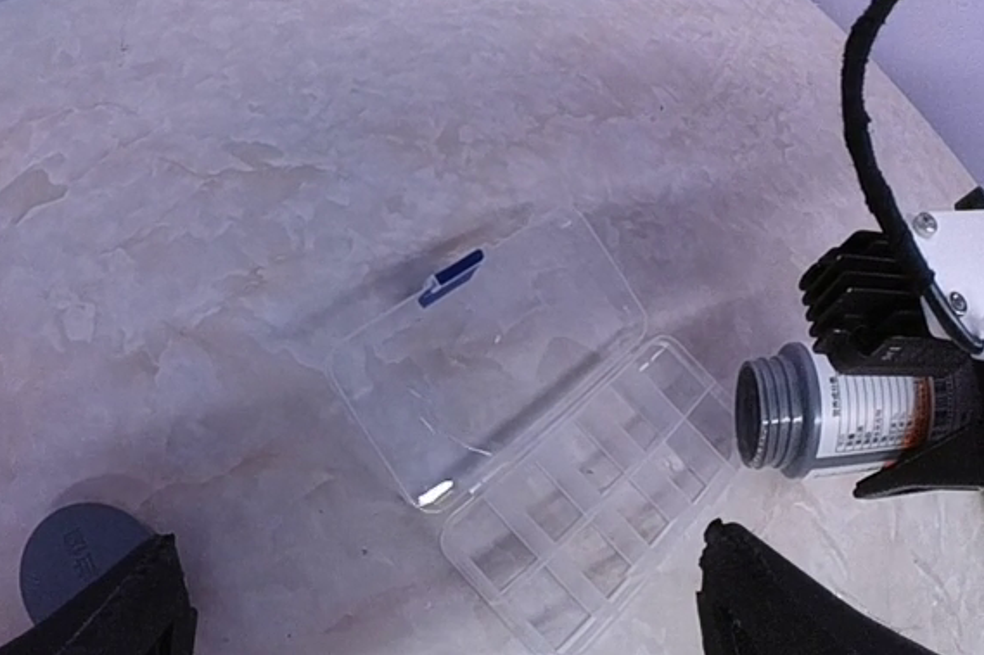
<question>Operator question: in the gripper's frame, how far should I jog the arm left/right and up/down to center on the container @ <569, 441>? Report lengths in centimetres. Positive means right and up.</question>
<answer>5.1, -7.3</answer>
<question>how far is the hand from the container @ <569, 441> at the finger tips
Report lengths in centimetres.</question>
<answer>14.3</answer>
